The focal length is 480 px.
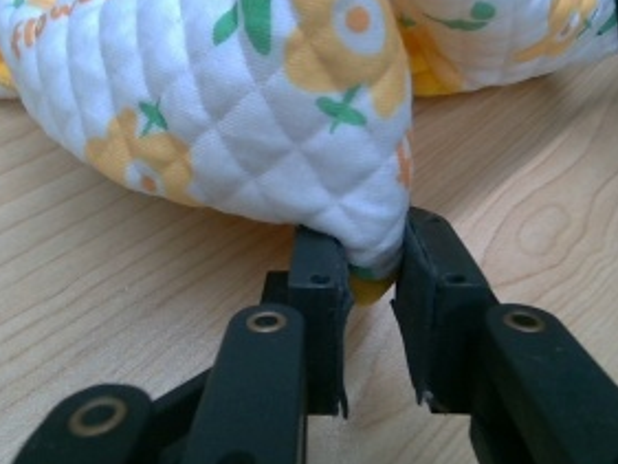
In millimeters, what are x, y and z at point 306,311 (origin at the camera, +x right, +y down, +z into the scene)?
(0, 13, 77)

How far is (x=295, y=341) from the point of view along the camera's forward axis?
0.066 meters

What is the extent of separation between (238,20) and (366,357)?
0.295ft

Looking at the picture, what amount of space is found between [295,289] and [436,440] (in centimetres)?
6.8

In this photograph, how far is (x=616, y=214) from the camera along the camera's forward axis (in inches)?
6.25

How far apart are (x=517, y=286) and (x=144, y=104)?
0.379 feet

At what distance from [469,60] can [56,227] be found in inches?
5.15

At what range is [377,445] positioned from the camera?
0.380 ft

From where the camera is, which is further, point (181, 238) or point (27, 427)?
point (181, 238)

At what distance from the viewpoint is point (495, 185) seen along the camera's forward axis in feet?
0.525

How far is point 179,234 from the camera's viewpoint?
0.140 meters

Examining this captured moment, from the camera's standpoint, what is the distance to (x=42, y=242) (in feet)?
0.441

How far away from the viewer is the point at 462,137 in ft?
0.557

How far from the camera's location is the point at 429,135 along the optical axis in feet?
0.554

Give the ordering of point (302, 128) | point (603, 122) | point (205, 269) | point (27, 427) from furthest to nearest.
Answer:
1. point (603, 122)
2. point (205, 269)
3. point (27, 427)
4. point (302, 128)

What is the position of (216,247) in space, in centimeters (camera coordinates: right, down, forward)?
(-2.7, 0.4, 13.9)

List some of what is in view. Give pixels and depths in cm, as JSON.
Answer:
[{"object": "fabric", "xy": [227, 97], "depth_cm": 7.2}]

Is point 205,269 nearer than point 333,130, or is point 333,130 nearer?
point 333,130
